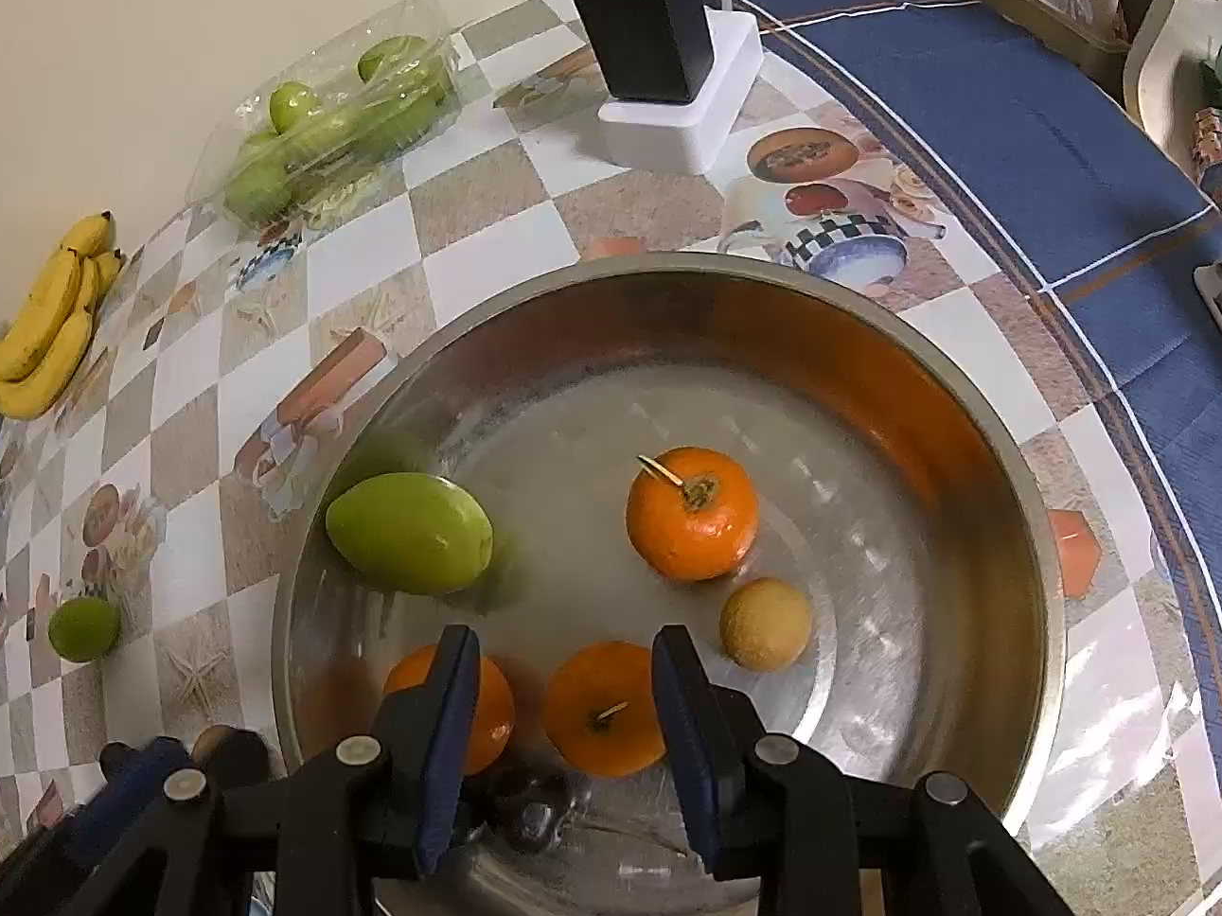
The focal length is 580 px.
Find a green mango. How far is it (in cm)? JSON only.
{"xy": [410, 532], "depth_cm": 16.8}
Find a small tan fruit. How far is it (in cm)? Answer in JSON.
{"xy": [765, 625], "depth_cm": 14.1}
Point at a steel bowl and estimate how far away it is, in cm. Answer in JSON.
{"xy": [981, 449], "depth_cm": 12.7}
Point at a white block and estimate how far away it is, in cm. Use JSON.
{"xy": [726, 96], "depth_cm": 20.9}
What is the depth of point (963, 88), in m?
0.195
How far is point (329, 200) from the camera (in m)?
0.301
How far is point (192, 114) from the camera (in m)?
0.328
